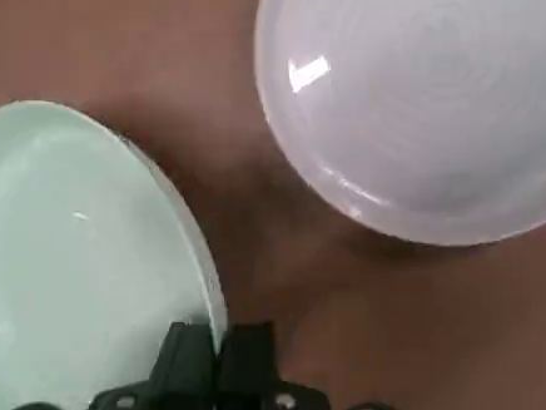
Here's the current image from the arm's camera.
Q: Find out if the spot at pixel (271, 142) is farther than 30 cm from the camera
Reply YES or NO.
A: NO
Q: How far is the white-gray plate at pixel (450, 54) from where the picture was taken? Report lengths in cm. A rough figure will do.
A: 24 cm
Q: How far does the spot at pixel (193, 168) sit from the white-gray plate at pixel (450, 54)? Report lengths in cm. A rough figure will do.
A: 14 cm
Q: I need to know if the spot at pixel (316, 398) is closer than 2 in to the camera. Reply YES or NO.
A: NO
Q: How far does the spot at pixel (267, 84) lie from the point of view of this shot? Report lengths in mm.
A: 237 mm
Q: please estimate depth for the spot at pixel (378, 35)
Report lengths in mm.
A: 238 mm
